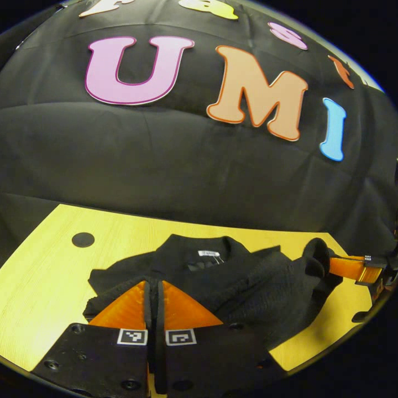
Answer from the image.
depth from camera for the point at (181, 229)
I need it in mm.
roughly 460 mm
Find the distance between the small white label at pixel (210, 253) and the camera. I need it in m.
roughly 0.390 m
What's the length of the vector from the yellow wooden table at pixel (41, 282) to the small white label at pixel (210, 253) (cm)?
roughly 35.5 cm
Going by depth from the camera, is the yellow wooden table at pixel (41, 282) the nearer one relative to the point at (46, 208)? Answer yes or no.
yes
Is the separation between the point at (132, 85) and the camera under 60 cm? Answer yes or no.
yes
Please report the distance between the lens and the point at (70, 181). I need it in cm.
roughly 38.5 cm
